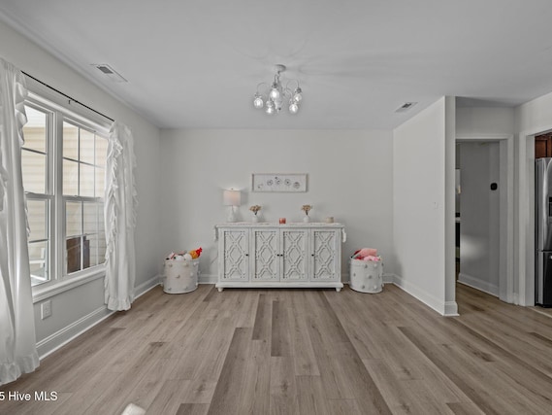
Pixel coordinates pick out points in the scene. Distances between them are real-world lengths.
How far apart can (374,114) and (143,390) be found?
12.6 ft

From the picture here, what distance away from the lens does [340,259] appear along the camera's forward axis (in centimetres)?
438

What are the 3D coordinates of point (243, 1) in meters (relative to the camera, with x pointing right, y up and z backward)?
(-0.19, 1.23, -1.78)

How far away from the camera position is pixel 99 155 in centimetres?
335

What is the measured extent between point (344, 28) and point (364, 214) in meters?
3.17

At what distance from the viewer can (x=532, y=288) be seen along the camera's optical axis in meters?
3.55

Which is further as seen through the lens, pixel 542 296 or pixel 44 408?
pixel 542 296

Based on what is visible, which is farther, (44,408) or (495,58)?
(495,58)

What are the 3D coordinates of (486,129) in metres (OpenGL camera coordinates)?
(2.64, 0.97, -3.70)

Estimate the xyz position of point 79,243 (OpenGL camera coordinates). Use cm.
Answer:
(-196, -36, -299)

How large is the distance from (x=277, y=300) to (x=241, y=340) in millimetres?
1197

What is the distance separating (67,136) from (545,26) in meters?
3.93

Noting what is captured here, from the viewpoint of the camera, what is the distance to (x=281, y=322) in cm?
309

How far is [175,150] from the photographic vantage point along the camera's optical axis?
4.74 metres

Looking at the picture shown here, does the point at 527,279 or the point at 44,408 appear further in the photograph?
the point at 527,279

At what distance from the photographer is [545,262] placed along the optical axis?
3.48 m

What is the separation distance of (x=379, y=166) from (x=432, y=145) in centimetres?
120

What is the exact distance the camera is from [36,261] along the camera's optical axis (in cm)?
248

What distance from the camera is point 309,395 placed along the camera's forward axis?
1878 millimetres

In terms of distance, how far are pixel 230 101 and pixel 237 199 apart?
1522 millimetres

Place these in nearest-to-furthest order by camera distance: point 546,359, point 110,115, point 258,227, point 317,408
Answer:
point 317,408 < point 546,359 < point 110,115 < point 258,227

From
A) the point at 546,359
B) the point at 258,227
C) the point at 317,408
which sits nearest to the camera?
the point at 317,408

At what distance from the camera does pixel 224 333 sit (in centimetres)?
282
